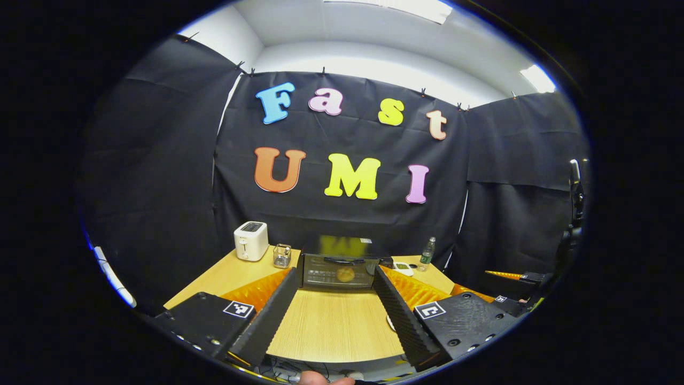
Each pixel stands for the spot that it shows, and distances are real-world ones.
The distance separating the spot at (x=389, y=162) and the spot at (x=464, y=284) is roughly 44.3 inches.
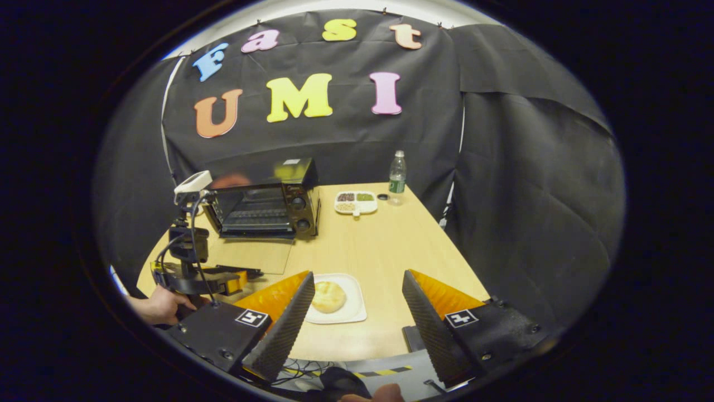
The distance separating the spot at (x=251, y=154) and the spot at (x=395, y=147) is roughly 31.5 inches.
